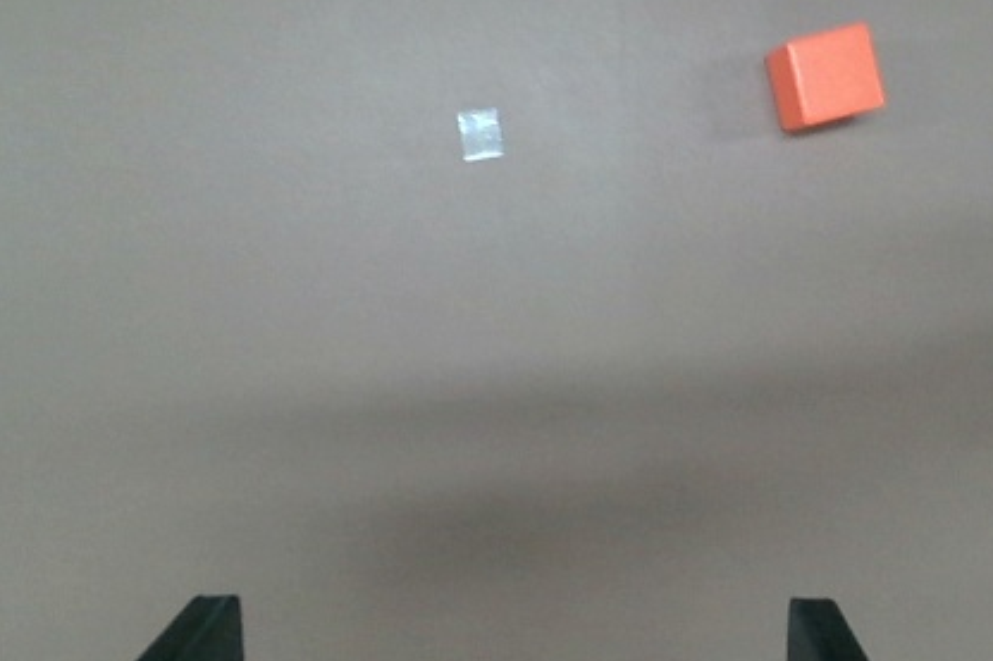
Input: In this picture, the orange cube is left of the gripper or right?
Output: right
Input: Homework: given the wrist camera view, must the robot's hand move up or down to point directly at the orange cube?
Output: up
